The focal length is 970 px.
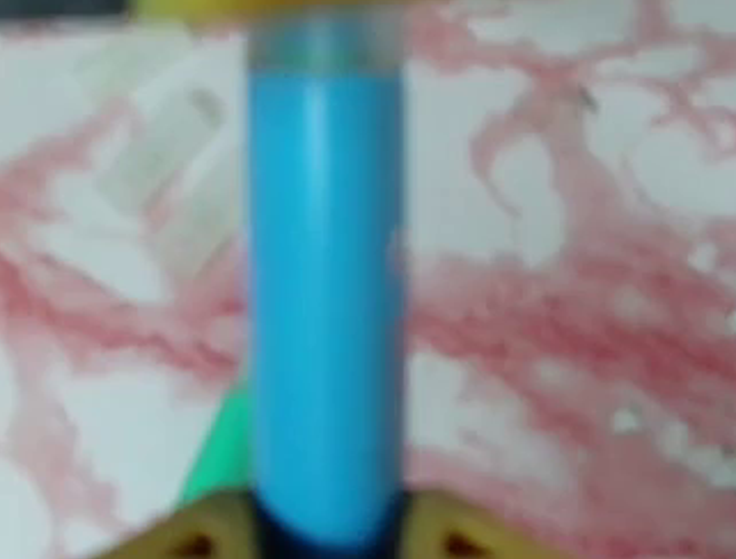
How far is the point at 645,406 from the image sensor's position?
0.727ft

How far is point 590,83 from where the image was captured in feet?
0.82

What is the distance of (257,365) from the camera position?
0.09m

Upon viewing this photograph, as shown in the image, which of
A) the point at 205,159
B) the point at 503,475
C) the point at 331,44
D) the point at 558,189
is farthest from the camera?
the point at 205,159

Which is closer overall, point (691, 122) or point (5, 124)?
point (691, 122)

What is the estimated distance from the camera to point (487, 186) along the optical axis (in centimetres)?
24.7

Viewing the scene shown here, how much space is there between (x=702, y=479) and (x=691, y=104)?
10.0 cm

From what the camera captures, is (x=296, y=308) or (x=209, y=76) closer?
(x=296, y=308)

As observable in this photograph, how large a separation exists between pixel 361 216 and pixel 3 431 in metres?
0.20

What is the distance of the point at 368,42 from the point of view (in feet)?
0.26

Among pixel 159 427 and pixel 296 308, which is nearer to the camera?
pixel 296 308

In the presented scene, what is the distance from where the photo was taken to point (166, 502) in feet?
0.77

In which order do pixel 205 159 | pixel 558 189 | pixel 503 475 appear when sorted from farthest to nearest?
pixel 205 159, pixel 558 189, pixel 503 475

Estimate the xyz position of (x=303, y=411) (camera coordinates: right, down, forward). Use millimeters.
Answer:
(-6, 12, 84)

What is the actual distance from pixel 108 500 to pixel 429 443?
3.27 inches

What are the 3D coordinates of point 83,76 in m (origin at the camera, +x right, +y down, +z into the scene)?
(-0.088, -0.061, 0.282)

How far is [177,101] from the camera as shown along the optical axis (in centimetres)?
27.3

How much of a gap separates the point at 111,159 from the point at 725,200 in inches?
6.73

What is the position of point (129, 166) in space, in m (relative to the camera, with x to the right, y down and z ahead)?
(-0.069, -0.032, 0.269)

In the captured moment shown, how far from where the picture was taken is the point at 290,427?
0.09m

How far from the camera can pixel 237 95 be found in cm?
27.0

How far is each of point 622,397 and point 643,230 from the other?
4.4cm
